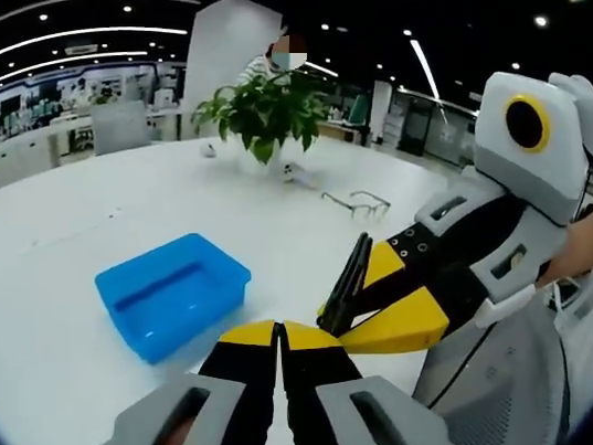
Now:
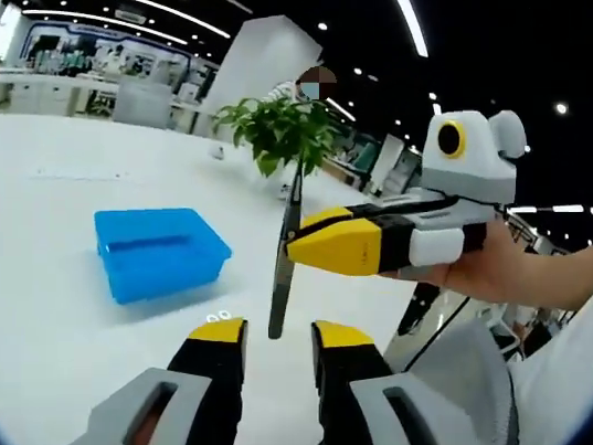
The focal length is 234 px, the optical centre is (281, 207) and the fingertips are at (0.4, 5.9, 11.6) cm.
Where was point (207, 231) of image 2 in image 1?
[218, 254]
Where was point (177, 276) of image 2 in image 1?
[199, 319]
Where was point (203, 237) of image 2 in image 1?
[216, 262]
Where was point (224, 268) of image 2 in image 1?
[248, 292]
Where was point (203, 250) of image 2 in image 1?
[220, 276]
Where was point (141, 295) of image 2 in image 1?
[171, 348]
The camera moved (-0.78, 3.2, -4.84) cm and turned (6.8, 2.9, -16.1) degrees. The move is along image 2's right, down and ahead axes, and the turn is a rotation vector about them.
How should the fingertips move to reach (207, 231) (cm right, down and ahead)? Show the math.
Same point in image 1: (218, 254)
Lens distortion: small
Corrected for the turn = (218, 254) rotated by (-6.8, -2.9, 16.1) degrees = (188, 262)
Parallax in y = 262 − 231 = 31 px
Pixels from centre = 262 − 207 = 55 px
Depth = (focal length × move down − pixels from centre × move ahead) / parallax = (234 × 3.2 − 55 × (-4.84)) / 31 = (748.8 − (-266.2)) / 31 = 1015 / 31 = 32.7 cm
Right of the camera ≈ -10.9 cm
Down from the camera ≈ 3.6 cm
From the fingertips = (right, down, depth) − fingertips = (-10.9, 3.6, 32.7) − (0.4, 5.9, 11.6) = (-11.3, -2.3, 21.1) cm
Is that point where the fingertips would close? no
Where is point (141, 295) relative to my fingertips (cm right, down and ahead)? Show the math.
Same point in image 1: (171, 348)
Lens distortion: too large to triangulate
Depth by eye ≈ 21.9 cm
Right of the camera ≈ -16.0 cm
Down from the camera ≈ 10.1 cm
From the fingertips = (right, down, depth) − fingertips = (-16.0, 10.1, 21.9) − (0.4, 5.9, 11.6) = (-16.4, 4.2, 10.3) cm
Is that point where the fingertips would close? no
